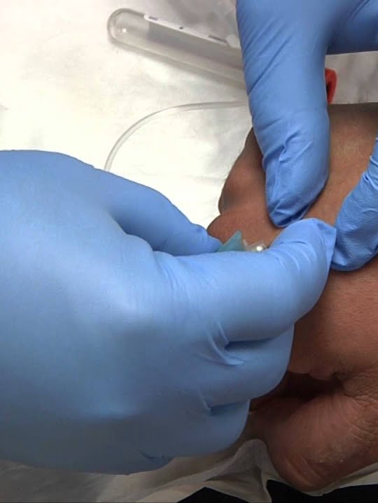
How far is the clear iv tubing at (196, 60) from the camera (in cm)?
44.1
